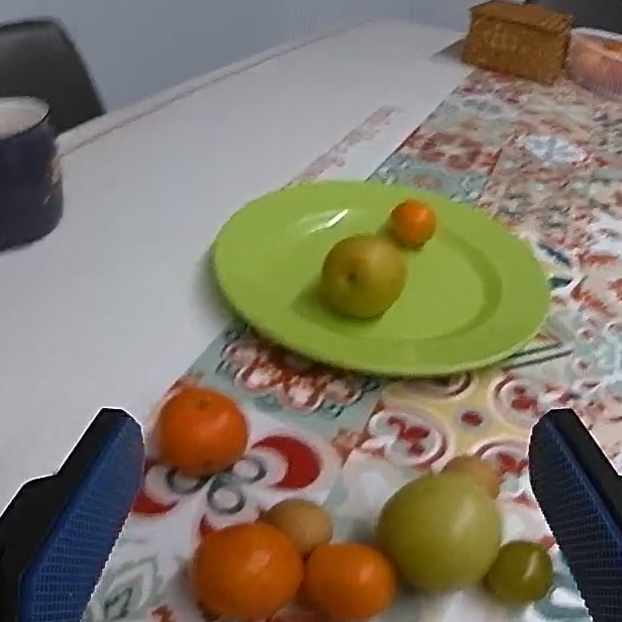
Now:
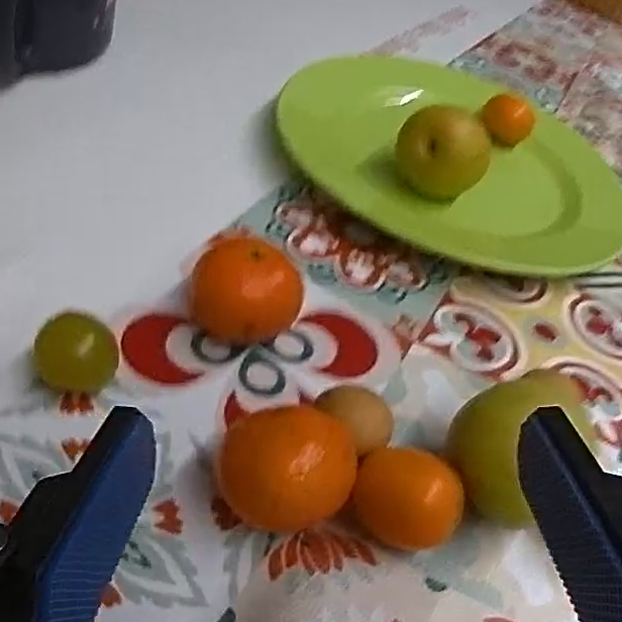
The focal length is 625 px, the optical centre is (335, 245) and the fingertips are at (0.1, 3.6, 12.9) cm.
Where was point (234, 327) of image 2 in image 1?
[196, 464]
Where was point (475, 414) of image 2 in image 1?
[398, 507]
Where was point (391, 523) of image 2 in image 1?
[337, 602]
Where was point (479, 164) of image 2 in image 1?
[395, 283]
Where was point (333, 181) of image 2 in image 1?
[268, 321]
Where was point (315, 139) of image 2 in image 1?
[250, 284]
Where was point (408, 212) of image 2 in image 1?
[338, 336]
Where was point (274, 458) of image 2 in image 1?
[231, 565]
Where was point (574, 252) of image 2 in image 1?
[492, 343]
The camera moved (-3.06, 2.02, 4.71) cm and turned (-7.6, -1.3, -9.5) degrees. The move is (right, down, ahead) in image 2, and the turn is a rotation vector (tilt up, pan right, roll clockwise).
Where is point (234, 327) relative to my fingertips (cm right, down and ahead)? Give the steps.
Same point in image 1: (196, 464)
Lens distortion: too large to triangulate
Depth by eye ≈ 21.6 cm
Right of the camera = (x − centre x) × depth ÷ focal length = (234 − 335) × 21.6 ÷ 625 = -3.5 cm
Down from the camera = (y − centre y) × depth ÷ focal length = (327 − 245) × 21.6 ÷ 625 = 2.8 cm
From the fingertips = (right, down, depth) − fingertips = (-3.5, 2.8, 21.6) − (0.1, 3.6, 12.9) = (-3.6, -0.8, 8.7) cm
Between the fingers? no
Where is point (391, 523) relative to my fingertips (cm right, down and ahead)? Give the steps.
Same point in image 1: (337, 602)
Lens distortion: too large to triangulate
Depth by eye ≈ 16.8 cm
Right of the camera ≈ 1.6 cm
Down from the camera ≈ 8.1 cm
From the fingertips = (right, down, depth) − fingertips = (1.6, 8.1, 16.8) − (0.1, 3.6, 12.9) = (1.5, 4.5, 3.9) cm
Between the fingers? no
